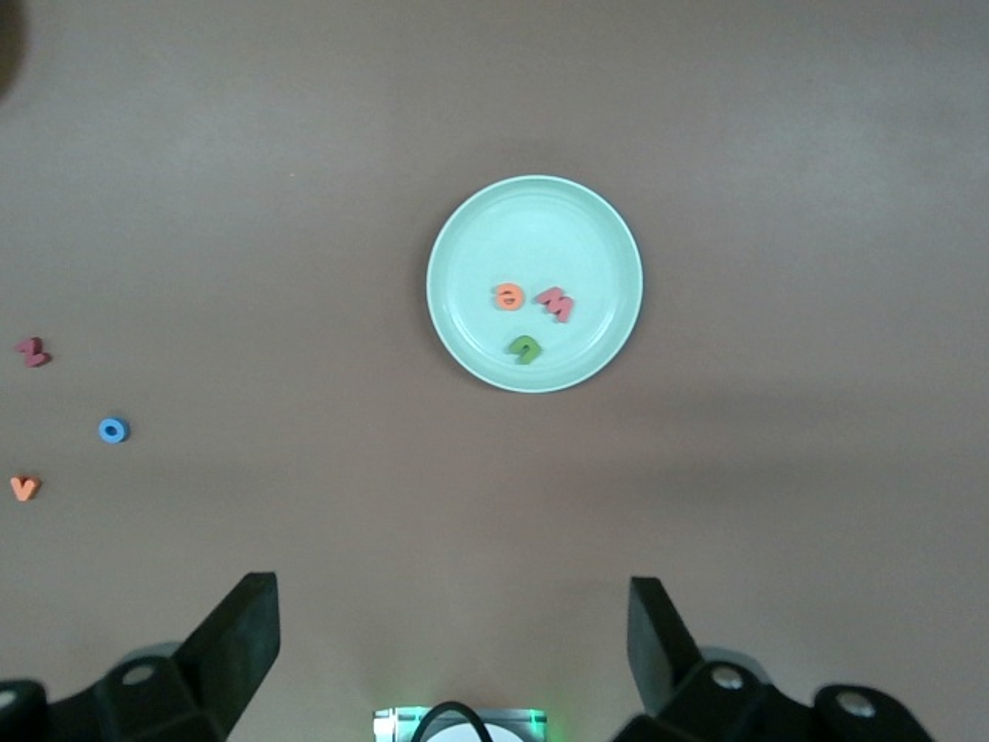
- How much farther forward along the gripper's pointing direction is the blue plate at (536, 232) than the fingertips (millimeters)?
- That'd be 413 mm.
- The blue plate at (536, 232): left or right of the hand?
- Right, no doubt.
